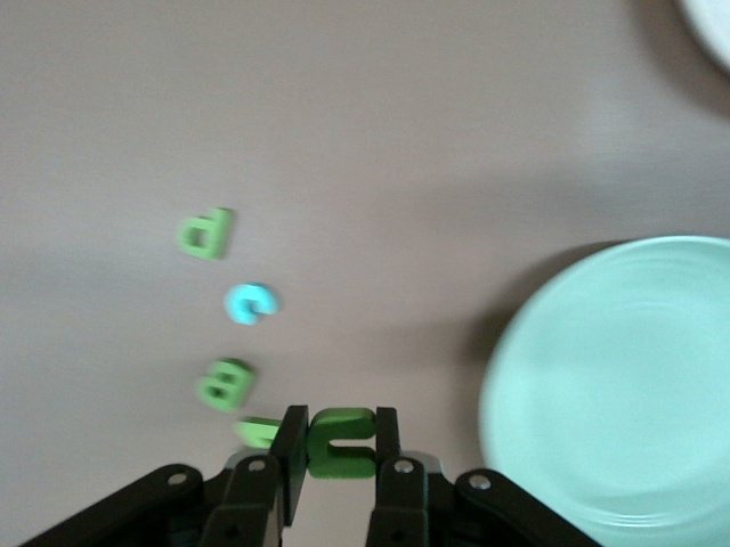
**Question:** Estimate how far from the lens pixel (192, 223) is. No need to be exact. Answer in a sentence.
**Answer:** Measured from the camera, pixel (192, 223) is 26 centimeters away.

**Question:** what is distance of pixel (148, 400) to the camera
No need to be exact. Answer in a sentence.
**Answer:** The camera sees pixel (148, 400) at a depth of 29 centimeters.

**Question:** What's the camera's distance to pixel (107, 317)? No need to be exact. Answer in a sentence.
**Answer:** The estimated depth of pixel (107, 317) from the camera is 28 centimeters.

